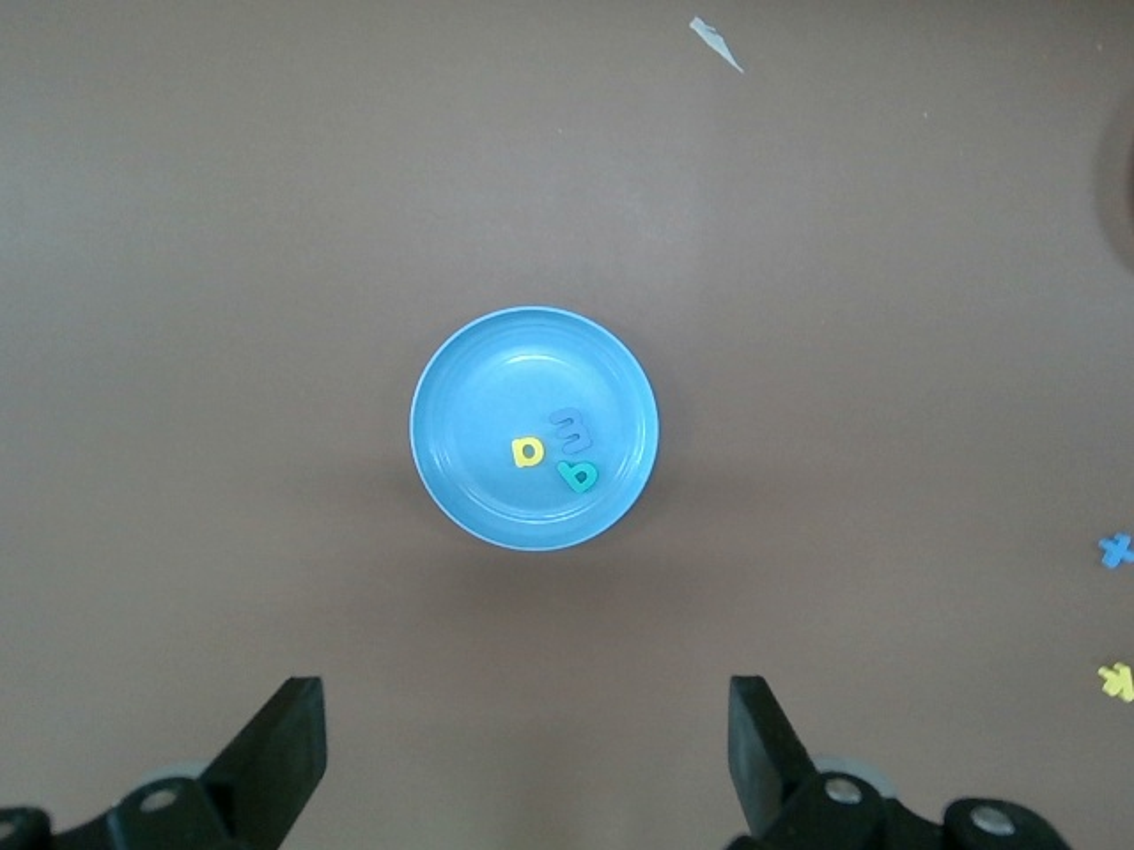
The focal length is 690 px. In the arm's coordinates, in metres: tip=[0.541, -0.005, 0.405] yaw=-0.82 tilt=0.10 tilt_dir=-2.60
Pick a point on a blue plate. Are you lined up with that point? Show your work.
Blue plate: at (534, 415)
Going straight down, the gripper lands at: (569, 419)
Offset right in the image ≈ -0.029 m
Offset up in the image ≈ 0.004 m
Image right, in the arm's axes = (cos(yaw), sin(yaw)) = (cos(-0.82), sin(-0.82)) = (0.682, -0.731)
Image up, in the arm's axes = (-sin(yaw), cos(yaw)) = (0.731, 0.682)
Move = offset right × image right + offset up × image up = -0.029 × (0.682, -0.731) + 0.004 × (0.731, 0.682) = (-0.017, 0.024) m
New position = tip + move = (0.541, -0.005) + (-0.017, 0.024) = (0.524, 0.019) m
Distance to move = √((-0.017)² + 0.024²) = 0.029 m
Lined up (within 0.02 m)? 0.029 ≥ 0.02, so no
